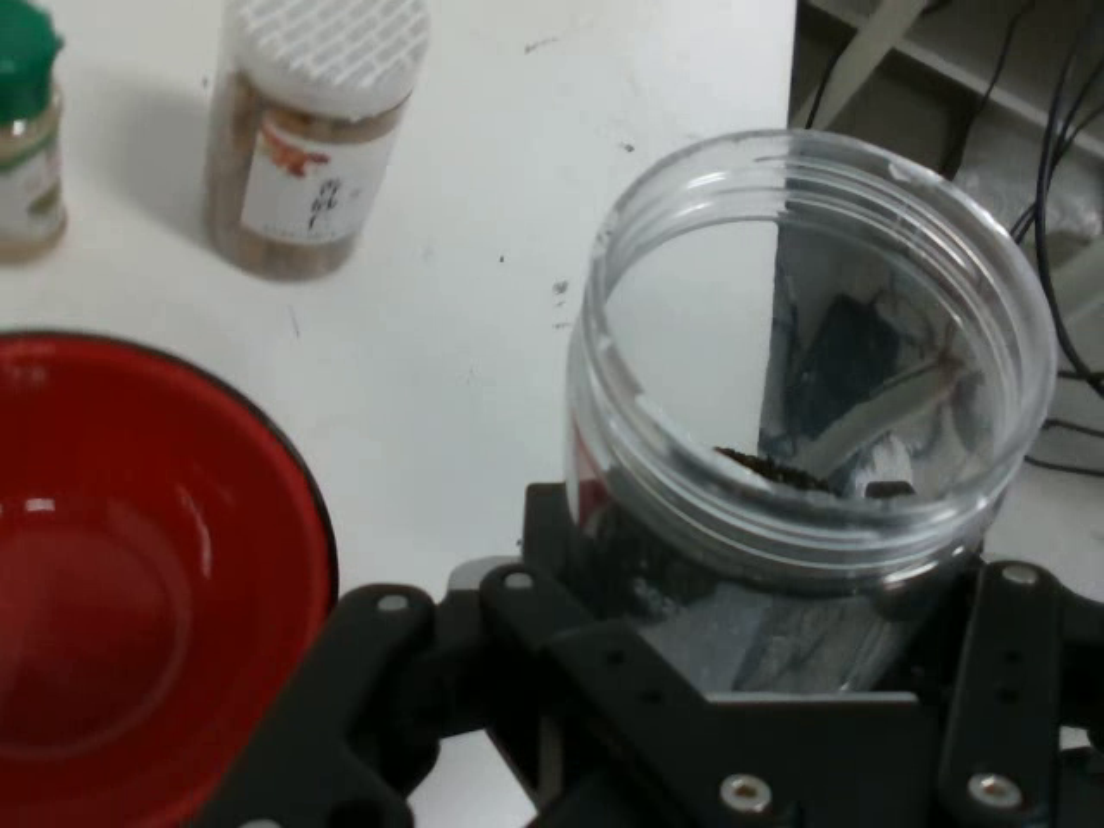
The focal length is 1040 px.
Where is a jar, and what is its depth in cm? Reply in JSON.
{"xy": [316, 76], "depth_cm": 31.9}
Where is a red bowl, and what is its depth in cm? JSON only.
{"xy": [169, 570], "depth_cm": 34.5}
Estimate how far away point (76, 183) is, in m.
0.404
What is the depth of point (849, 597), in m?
0.147
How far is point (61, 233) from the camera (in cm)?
38.7
